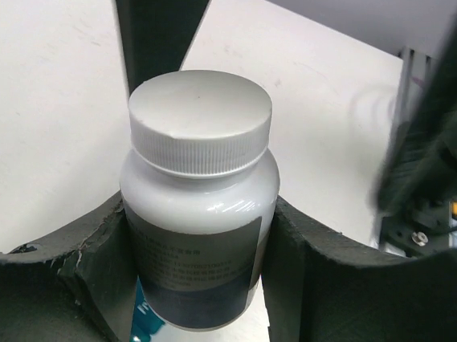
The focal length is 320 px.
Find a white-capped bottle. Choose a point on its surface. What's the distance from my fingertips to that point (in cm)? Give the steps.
Where the fingertips would meet: pixel (200, 190), depth ≈ 14.9 cm
White-capped bottle: pixel (197, 197), depth ≈ 8.2 cm
Ahead = object depth - fingertip depth = 8.2 - 14.9 = -6.7 cm
Right of the fingertips ≈ -0.1 cm
Down from the fingertips ≈ -0.6 cm
Straight-line distance = sqrt(ahead^2 + right^2 + down^2) = sqrt((-6.7)^2 + (-0.1)^2 + (-0.6)^2) = 6.7 cm
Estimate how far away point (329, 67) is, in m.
0.49
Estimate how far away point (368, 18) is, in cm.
56.7
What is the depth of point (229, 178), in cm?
8.1
